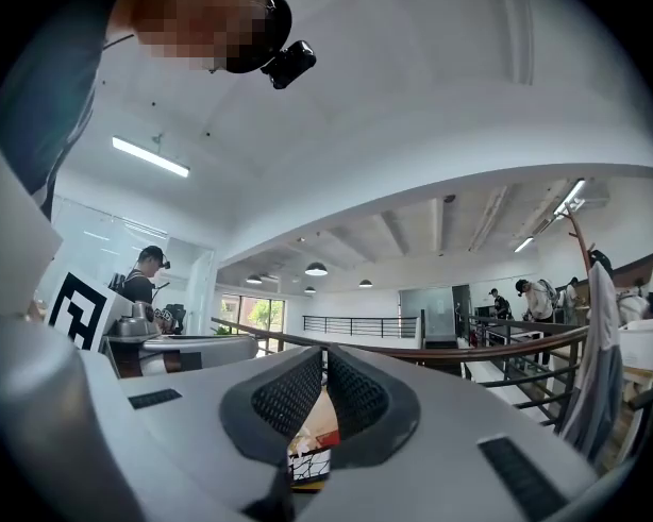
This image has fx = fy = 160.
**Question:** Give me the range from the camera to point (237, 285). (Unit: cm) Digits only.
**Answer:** 544.3

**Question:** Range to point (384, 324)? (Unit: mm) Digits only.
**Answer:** 6179

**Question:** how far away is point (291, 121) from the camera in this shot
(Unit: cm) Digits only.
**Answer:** 187.4

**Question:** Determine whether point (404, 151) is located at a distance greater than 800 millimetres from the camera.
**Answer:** Yes.

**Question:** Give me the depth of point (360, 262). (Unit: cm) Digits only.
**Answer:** 684.0

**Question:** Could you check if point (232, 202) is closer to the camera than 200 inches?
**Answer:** Yes.

